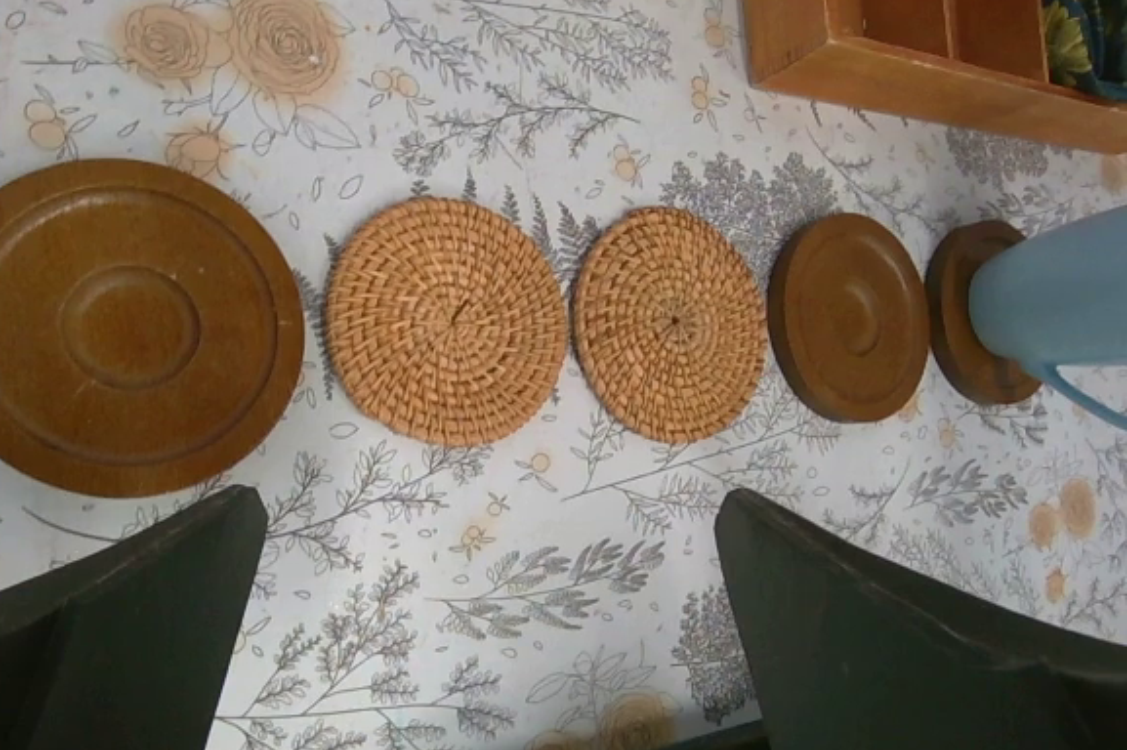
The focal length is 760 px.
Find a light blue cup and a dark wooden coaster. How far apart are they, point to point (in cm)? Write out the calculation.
Light blue cup: pixel (1045, 297), depth ≈ 38.7 cm
Dark wooden coaster: pixel (846, 309), depth ≈ 39.1 cm
Difference across the image ≈ 10.2 cm
Depth difference = 39.1 − 38.7 = 0.4 cm
Distance = √(difference across the image² + depth difference²) = √(10.2² + 0.4²) = 10.2 cm
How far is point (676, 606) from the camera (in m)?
0.340
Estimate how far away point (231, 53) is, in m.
0.270
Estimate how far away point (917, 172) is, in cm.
43.3
